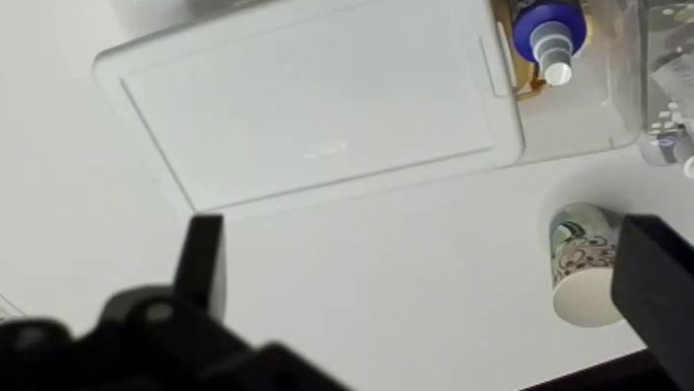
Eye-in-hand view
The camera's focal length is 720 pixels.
**Determine whether pixel [235, 360] or the white lid at [315, 87] is closer to the camera.**
Pixel [235, 360] is nearer the lens.

**What's the distance to pixel [106, 130] from the camera position? Answer in centimeters.**
Somewhere near 76.8 cm.

**Tell me the distance from the viewpoint to pixel [552, 20]. Answer in centimeters.**
Somewhere near 52.3 cm.

**What's the distance between the white lid at [315, 87] and pixel [435, 207]? Answer in centimeters.**
Roughly 27.4 cm.

**Need depth of pixel [435, 207] from the camera. Answer in centimeters.**
Estimated at 81.4 cm.

**What's the z-distance of pixel [258, 92] from the camera? Answer in centimeters.**
It's 59.7 cm away.

**In this picture, how far from the camera is pixel [211, 70]? Answer in centimeters.**
Approximately 58.4 cm.

